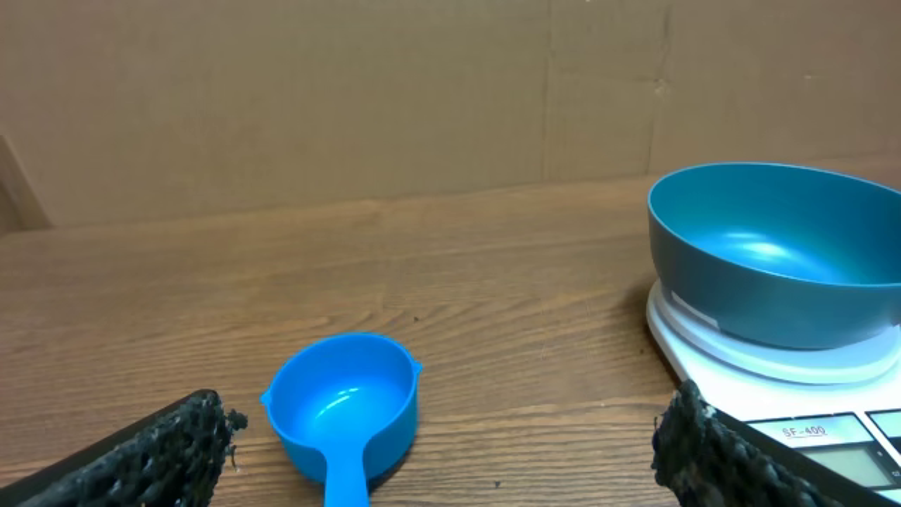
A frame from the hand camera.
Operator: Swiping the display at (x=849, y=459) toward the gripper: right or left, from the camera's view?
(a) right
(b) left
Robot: b
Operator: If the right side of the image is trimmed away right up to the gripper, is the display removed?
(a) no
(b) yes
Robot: b
